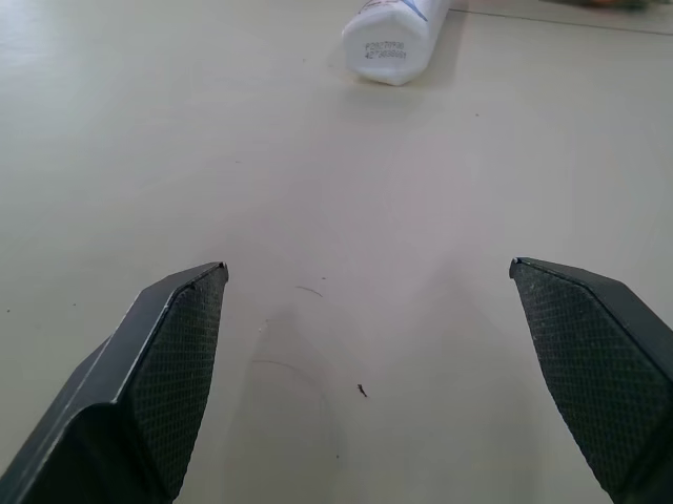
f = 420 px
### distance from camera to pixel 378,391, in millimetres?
103

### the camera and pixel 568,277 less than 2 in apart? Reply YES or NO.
NO

